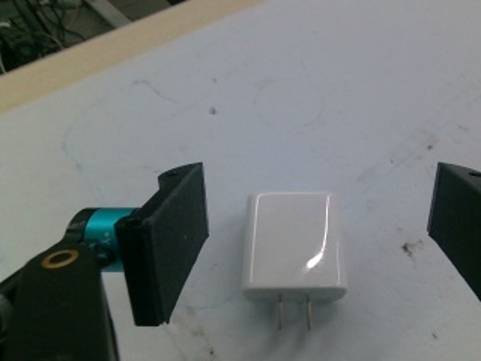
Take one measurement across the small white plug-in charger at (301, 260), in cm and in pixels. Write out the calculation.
Physical size ≈ 4.5 cm
Edge pixels: (244, 260), (343, 260)
Size in pixels = 343 - 244 = 99 px
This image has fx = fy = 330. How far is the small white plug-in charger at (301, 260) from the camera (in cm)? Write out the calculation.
Depth = focal length * physical size / size in pixels = 330 * 4.5 / 99 = 15.0 cm
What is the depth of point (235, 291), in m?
0.166
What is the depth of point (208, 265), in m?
0.173
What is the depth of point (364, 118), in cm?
22.9
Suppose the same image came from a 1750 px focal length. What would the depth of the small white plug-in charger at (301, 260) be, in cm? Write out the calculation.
Depth = focal length * physical size / size in pixels = 1750 * 4.5 / 99 = 79.5 cm
